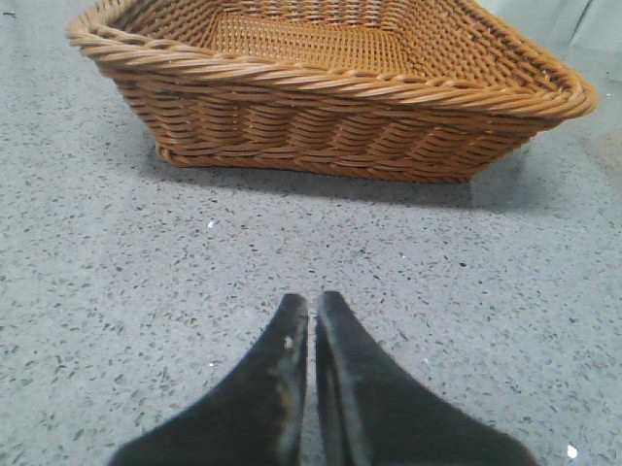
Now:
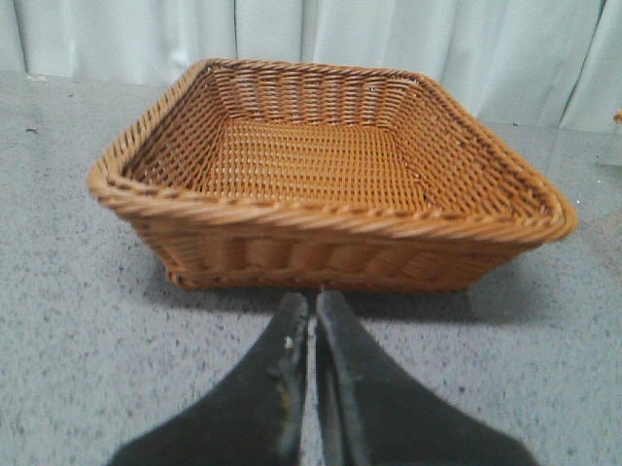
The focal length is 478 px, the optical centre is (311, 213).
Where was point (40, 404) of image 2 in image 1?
[23, 259]
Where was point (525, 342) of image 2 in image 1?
[528, 228]
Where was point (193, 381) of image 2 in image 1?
[186, 246]
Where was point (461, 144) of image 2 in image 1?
[473, 37]
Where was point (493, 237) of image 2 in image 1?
[509, 108]
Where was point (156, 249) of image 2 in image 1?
[145, 116]
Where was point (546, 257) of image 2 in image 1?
[552, 157]
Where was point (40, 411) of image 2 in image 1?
[23, 264]
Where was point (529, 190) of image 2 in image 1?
[545, 75]
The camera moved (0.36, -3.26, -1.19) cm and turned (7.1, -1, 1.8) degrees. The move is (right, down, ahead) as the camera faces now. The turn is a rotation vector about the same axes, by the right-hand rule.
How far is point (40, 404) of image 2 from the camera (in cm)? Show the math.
In image 1: (23, 259)
Lens distortion: small
With the camera's turn undone = (23, 259) rotated by (-7.1, 1, -1.8) degrees = (31, 328)
Parallax in y = 328 − 404 = -76 px
Pixels from centre = 328 − 213 = 115 px
Depth = (focal length × move down − pixels from centre × move ahead) ÷ parallax = (478 × (-3.26) − 115 × (-1.19)) ÷ (-76) = (-1558.28 − (-136.85)) ÷ (-76) = -1421.43 ÷ (-76) = 18.7 cm
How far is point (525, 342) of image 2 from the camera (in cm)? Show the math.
In image 1: (528, 228)
Lens distortion: small
With the camera's turn undone = (528, 228) rotated by (-7.1, 1, -1.8) degrees = (542, 281)
Parallax in y = 281 − 342 = -61 px
Pixels from centre = 281 − 213 = 68 px
Depth = (focal length × move down − pixels from centre × move ahead) ÷ parallax = (478 × (-3.26) − 68 × (-1.19)) ÷ (-61) = (-1558.28 − (-80.92)) ÷ (-61) = -1477.36 ÷ (-61) = 24.2 cm
